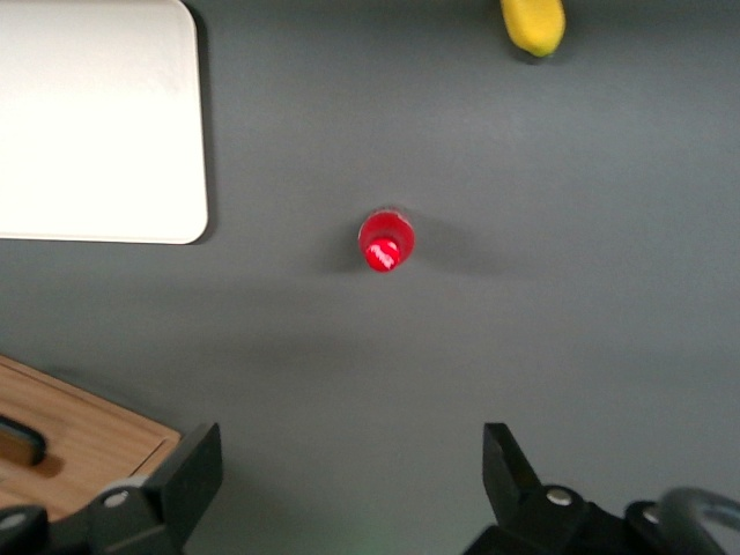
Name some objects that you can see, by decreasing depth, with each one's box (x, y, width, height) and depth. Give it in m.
1. white tray: [0, 0, 207, 244], 0.510 m
2. red bottle: [358, 208, 57, 65], 0.339 m

